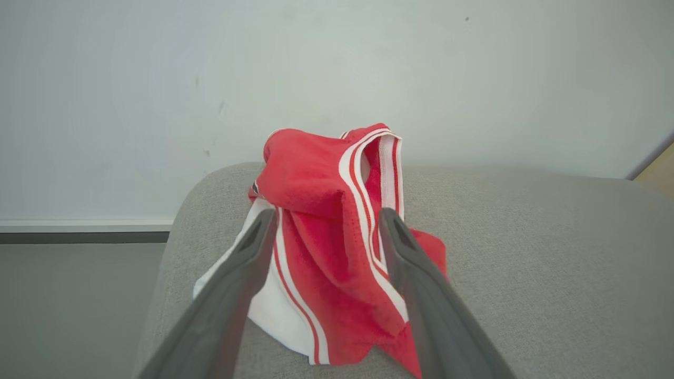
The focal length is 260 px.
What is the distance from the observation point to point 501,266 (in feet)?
0.80

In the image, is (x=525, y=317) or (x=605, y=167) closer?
(x=525, y=317)

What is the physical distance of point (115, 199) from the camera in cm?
50.8

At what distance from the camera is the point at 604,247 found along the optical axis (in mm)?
305

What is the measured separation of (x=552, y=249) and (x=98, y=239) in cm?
81.5

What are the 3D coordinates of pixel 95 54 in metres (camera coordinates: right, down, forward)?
(-0.339, -0.222, 0.338)

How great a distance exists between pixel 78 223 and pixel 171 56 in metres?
0.44

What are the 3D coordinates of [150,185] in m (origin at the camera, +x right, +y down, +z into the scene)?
(-0.367, -0.053, 0.499)

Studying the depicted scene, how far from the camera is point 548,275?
249 millimetres

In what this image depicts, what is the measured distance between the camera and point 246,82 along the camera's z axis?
0.40 m

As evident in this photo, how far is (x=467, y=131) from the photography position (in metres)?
0.51

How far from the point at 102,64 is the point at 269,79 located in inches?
9.31

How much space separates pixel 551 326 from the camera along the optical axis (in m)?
0.20

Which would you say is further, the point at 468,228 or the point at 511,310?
the point at 468,228

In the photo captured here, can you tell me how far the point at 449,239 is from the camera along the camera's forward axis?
10.09 inches

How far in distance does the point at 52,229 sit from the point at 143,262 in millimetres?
221

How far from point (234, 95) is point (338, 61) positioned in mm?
175

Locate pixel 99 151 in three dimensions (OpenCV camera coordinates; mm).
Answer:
(-418, -106, 435)

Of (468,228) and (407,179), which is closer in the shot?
(468,228)

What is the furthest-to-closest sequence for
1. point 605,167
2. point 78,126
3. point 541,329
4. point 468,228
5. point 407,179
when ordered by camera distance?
point 605,167 > point 78,126 > point 407,179 > point 468,228 > point 541,329

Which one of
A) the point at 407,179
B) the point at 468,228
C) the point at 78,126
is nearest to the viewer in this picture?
the point at 468,228

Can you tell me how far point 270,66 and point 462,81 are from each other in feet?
1.07

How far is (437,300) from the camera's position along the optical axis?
69 millimetres
